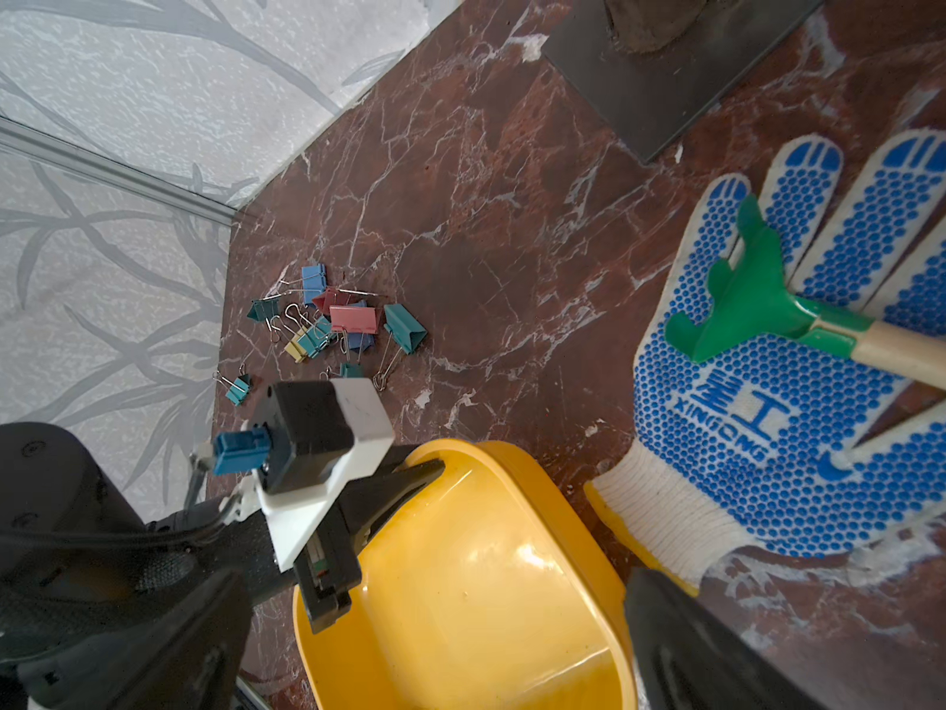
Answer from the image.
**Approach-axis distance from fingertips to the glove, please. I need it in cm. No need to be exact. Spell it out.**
Ten centimetres

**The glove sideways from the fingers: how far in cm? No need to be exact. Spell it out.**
Right by sixteen centimetres

